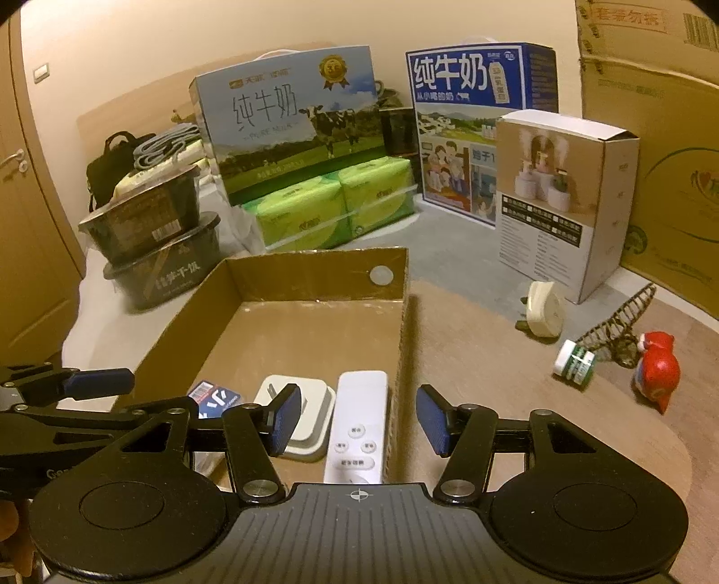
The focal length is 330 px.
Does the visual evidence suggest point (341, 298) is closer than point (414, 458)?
No

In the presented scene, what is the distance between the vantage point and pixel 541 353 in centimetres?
27.3

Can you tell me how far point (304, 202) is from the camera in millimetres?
425

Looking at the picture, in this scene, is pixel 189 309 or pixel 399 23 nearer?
pixel 189 309

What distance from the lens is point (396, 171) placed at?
0.485m

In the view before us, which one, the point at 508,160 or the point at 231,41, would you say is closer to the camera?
the point at 508,160

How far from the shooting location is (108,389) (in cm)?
17.3

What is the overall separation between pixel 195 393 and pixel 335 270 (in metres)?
0.189

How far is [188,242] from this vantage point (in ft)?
1.407

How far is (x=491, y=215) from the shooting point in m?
0.469

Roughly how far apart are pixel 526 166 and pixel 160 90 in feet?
4.960

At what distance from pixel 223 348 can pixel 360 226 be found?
0.889ft

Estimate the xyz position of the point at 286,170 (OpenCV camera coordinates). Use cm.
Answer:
(-10.6, -20.3, 45.2)

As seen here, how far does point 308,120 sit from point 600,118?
40.1 cm

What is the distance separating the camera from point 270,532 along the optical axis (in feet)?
0.148

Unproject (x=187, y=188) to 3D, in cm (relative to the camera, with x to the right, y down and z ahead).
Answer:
(-24.8, -17.4, 41.5)

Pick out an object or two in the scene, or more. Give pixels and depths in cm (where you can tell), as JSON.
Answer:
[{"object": "red bird figurine", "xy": [656, 375]}, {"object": "cream wall plug", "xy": [546, 310], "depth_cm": 26.9}, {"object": "small green-and-white jar", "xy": [575, 362], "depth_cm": 22.8}, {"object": "table", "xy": [494, 360], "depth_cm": 27.9}, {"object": "white remote", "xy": [360, 427], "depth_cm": 22.6}]

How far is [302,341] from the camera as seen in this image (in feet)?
1.096
